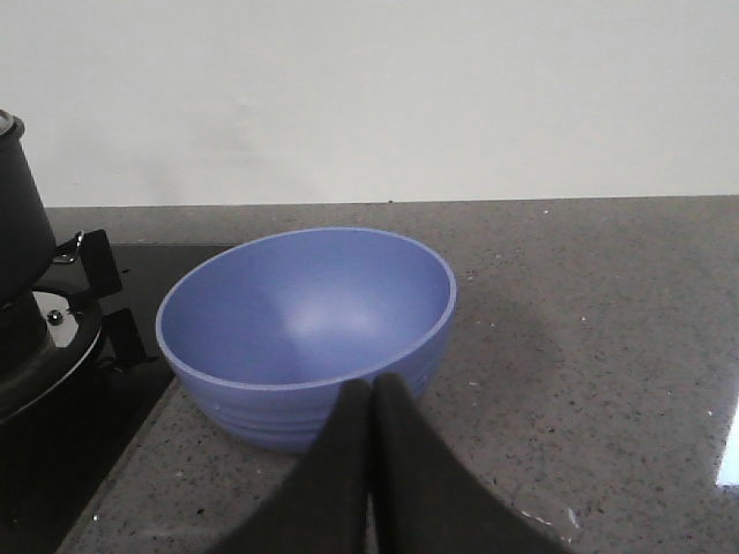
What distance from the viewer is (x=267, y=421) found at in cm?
23.6

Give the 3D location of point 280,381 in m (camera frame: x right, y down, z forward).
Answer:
(-0.054, 0.066, 0.323)

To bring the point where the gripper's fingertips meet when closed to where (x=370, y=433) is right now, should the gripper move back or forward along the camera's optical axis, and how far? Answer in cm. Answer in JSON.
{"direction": "back", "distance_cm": 2.7}

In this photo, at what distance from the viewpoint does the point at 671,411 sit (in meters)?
0.297

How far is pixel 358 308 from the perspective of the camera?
34.4cm

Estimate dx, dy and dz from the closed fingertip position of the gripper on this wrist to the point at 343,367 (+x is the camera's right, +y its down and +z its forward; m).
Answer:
(-0.019, 0.028, 0.215)

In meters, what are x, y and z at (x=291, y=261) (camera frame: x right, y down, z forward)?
(-0.052, -0.002, 0.353)

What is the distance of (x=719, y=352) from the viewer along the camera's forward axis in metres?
0.335

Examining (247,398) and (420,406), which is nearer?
(247,398)

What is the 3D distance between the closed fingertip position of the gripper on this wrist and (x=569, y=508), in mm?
176

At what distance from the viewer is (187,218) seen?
57.5 cm

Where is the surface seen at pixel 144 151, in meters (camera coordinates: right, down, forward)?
(-0.237, -0.117, 0.589)

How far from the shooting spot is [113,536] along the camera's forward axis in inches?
10.13

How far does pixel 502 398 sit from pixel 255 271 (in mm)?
163

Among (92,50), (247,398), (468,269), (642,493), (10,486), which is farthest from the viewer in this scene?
(92,50)

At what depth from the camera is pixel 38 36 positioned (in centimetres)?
54.5

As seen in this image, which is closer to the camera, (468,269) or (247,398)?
(247,398)

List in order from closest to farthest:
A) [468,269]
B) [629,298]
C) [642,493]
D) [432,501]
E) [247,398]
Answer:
[432,501] → [247,398] → [642,493] → [629,298] → [468,269]

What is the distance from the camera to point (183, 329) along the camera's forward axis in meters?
0.295

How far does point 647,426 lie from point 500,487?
0.086m

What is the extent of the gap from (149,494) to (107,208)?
42.2 centimetres

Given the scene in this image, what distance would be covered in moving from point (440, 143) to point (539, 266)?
16.7 centimetres

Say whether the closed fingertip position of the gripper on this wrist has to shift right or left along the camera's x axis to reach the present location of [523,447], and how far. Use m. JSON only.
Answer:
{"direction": "right", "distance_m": 0.074}

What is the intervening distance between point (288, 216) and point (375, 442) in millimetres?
485

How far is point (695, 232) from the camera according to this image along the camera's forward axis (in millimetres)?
466

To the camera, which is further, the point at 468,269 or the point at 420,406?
the point at 468,269

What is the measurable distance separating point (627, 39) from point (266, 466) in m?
0.435
